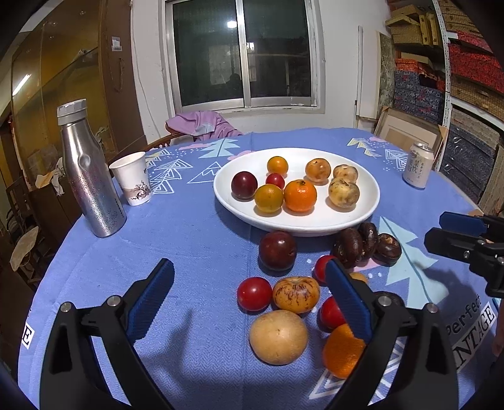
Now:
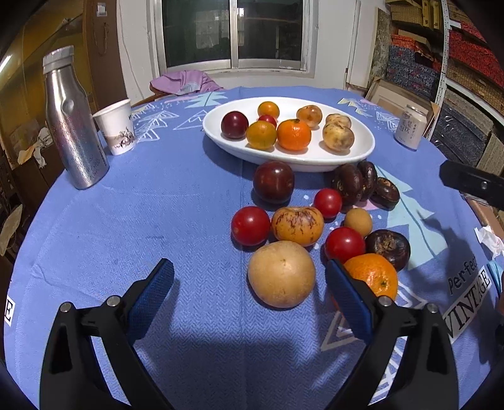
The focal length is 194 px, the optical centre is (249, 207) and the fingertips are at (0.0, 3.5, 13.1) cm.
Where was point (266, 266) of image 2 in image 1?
[263, 334]
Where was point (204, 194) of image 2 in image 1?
[214, 257]
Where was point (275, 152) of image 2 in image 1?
[282, 214]
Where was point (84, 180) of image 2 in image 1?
[103, 230]
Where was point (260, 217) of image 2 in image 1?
[263, 287]
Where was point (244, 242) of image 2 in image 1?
[248, 308]
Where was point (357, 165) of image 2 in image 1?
[359, 229]
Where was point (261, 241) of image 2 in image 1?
[263, 307]
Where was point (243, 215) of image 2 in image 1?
[247, 286]
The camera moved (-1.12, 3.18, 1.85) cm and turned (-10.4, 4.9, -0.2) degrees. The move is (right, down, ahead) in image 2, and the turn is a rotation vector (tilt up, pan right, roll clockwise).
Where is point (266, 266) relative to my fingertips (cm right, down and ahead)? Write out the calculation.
Same point in image 1: (263, 334)
Lens distortion: too large to triangulate
Estimated depth ≈ 11.3 cm
Right of the camera = (x − centre x) × depth ÷ focal length = (266 − 249) × 11.3 ÷ 194 = 1.0 cm
Down from the camera = (y − centre y) × depth ÷ focal length = (266 − 207) × 11.3 ÷ 194 = 3.4 cm
Offset = (right, down, depth) − fingertips = (1.0, 3.4, 11.3) − (0.0, 3.5, 13.1) = (1.0, -0.1, -1.8) cm
Between the fingers? yes
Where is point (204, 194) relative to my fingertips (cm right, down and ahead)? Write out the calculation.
Same point in image 1: (214, 257)
Lens distortion: too large to triangulate
Estimated depth ≈ 19.7 cm
Right of the camera = (x − centre x) × depth ÷ focal length = (204 − 249) × 19.7 ÷ 194 = -4.6 cm
Down from the camera = (y − centre y) × depth ÷ focal length = (194 − 207) × 19.7 ÷ 194 = -1.3 cm
Offset = (right, down, depth) − fingertips = (-4.6, -1.3, 19.7) − (0.0, 3.5, 13.1) = (-4.6, -4.8, 6.6) cm
Between the fingers? no
